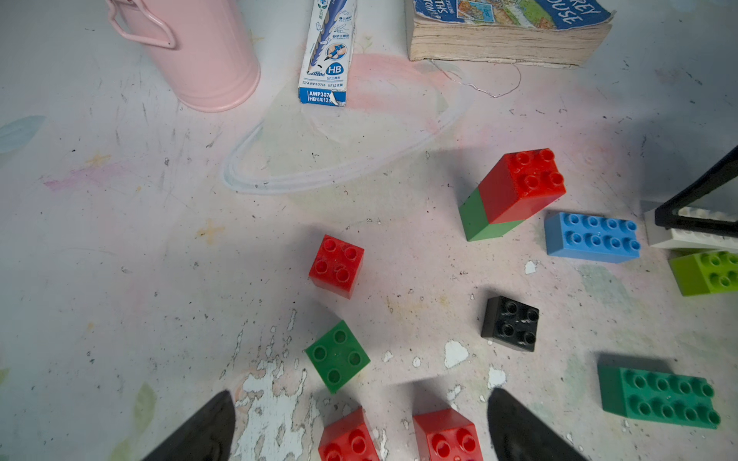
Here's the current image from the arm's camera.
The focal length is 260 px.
If this image had been mistakenly mirrored left-to-right, on which side of the small green brick seen at (336, 354) would the book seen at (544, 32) appear, left or right?
(A) right (B) left
=> B
From the camera's angle, does the pink cup head right if it's pushed at the small green brick seen at (336, 354)?
(A) no (B) yes
=> B
Which of the book or the small green brick seen at (336, 354) leaves more empty space between itself and the bottom of the image?
(A) the small green brick (B) the book
=> B
If the small green brick seen at (336, 354) were perfectly sharp in this shot, would any blur on the book come from it being behind the focus or in front of the focus?
(A) in front of the focus (B) behind the focus
=> B
If this photo were mirrored left-to-right, would the book then appear to the right of the pink cup?
(A) yes (B) no
=> B
